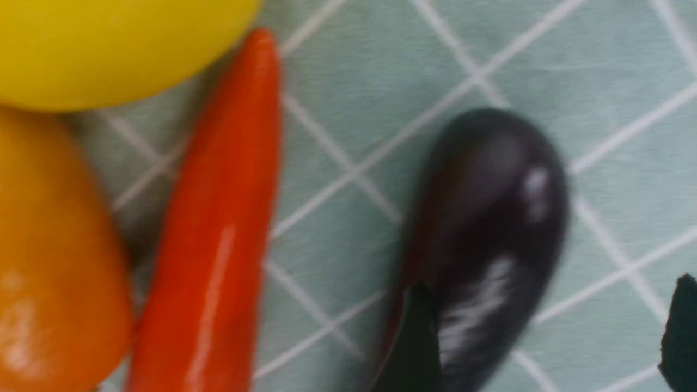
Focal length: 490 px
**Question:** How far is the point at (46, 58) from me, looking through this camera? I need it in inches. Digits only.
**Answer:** 4

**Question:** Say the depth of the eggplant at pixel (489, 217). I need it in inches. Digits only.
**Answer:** 5

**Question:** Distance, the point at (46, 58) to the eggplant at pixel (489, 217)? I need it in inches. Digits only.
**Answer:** 4

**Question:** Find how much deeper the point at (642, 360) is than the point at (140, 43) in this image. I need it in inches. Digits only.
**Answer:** 3

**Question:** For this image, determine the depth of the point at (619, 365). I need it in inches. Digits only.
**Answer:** 7

